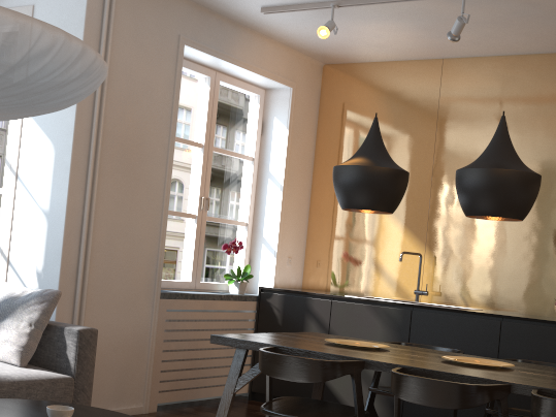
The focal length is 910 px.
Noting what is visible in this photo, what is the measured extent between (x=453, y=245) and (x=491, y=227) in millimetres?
319

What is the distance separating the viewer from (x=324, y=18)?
20.8 ft

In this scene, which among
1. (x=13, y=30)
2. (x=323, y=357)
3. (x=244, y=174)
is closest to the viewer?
(x=13, y=30)

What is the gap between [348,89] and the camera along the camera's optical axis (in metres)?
7.65

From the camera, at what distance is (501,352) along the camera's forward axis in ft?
19.9

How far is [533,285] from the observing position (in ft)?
22.0

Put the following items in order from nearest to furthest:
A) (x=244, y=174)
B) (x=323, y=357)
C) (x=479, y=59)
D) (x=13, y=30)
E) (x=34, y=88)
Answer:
(x=13, y=30) → (x=34, y=88) → (x=323, y=357) → (x=479, y=59) → (x=244, y=174)

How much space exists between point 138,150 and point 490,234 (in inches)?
108

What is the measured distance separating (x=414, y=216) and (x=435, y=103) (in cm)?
89

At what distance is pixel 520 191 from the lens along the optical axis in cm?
447

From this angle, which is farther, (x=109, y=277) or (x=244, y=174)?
(x=244, y=174)

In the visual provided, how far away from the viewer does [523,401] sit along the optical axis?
5953mm

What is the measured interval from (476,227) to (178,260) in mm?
45293

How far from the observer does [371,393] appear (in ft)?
18.0

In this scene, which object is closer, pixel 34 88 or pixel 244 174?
pixel 34 88

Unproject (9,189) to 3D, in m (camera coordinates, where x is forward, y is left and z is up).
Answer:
(5.56, 1.66, 0.12)

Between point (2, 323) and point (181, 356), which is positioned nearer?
point (2, 323)

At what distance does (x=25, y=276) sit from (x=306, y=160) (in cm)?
295

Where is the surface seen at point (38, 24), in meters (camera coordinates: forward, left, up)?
(2.28, 0.60, 0.46)

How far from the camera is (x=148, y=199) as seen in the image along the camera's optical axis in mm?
5935

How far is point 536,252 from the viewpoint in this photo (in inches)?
264

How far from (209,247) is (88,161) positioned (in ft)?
157

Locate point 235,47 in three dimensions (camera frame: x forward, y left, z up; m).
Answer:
(6.70, 0.31, 1.17)
